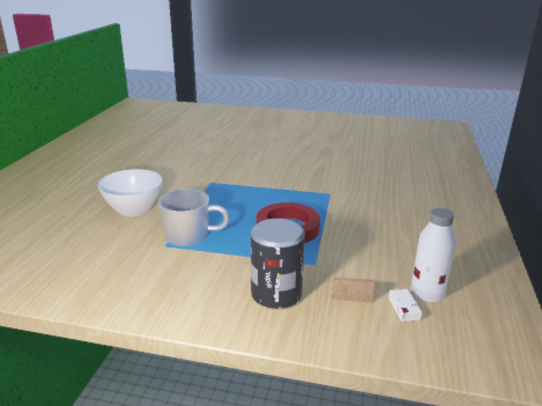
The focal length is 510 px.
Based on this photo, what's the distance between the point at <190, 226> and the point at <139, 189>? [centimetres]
22cm
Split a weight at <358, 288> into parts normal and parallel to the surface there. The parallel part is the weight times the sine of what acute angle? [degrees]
89°
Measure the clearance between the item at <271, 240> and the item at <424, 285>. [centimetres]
16cm
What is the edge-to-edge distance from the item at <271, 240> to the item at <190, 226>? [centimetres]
14cm
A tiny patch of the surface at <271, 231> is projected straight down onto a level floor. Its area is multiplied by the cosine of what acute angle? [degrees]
0°
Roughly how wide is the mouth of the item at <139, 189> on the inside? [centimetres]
11cm
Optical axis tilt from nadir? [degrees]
63°
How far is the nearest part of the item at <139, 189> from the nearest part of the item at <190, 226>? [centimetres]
5cm
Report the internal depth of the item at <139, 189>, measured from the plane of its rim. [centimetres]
6cm
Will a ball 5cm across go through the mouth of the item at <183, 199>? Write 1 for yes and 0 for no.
1
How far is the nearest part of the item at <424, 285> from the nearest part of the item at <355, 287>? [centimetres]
6cm
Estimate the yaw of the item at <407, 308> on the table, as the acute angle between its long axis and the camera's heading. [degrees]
8°
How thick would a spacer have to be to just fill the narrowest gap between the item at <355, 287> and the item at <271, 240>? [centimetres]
4cm
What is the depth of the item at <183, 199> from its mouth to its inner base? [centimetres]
7cm
